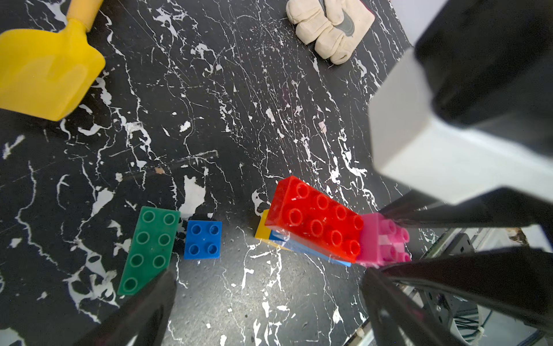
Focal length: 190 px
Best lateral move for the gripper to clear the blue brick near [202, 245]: right.
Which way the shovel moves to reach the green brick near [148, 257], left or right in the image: right.
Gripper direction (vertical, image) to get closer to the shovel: up.
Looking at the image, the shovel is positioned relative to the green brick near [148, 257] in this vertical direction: up.
